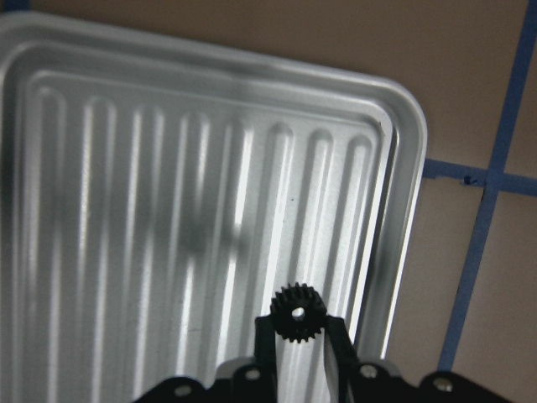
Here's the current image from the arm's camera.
In terms of the image's left and right, which way does the small dark toothed metal gear go to reach the ribbed silvery metal tray at (185,178)? Answer in JSON.
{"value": "left"}
The ribbed silvery metal tray at (185,178) won't move. To reach it, does the small dark toothed metal gear go up or down in the image? Answer in JSON.
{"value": "up"}
Is the small dark toothed metal gear small enough across to fit between gripper fingers set to 0.011 m? Answer in JSON.
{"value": false}
